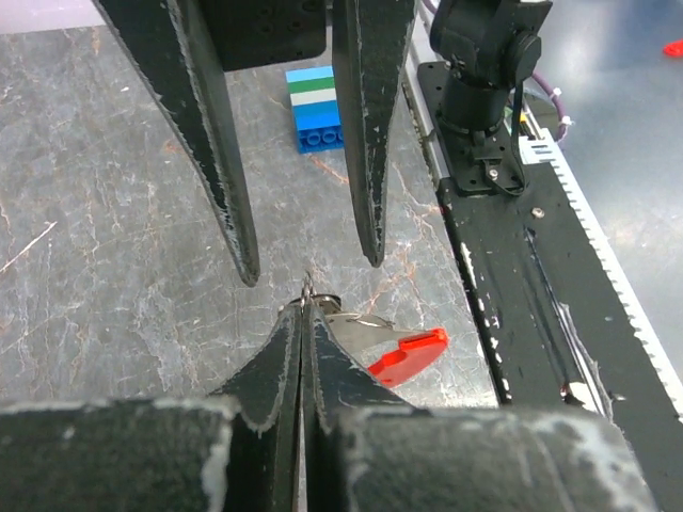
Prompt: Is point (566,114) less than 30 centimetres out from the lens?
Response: No

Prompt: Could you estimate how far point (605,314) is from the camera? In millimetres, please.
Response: 383

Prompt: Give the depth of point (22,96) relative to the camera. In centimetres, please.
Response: 52.7

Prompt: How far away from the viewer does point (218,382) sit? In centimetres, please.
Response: 34.6

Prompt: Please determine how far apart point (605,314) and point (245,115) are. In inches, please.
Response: 15.6

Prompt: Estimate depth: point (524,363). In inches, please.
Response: 14.2

